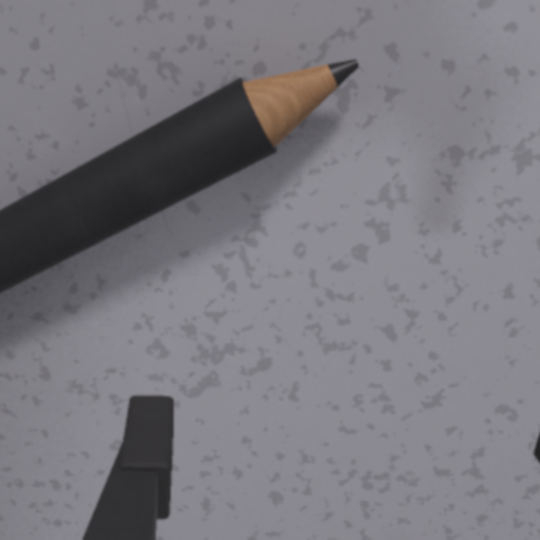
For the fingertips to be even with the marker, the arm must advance 45 mm.
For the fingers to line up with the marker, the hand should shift 54 mm to the left.
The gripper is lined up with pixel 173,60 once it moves 33 mm to the left and 53 mm up.
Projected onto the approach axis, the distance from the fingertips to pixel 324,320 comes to 59 mm.
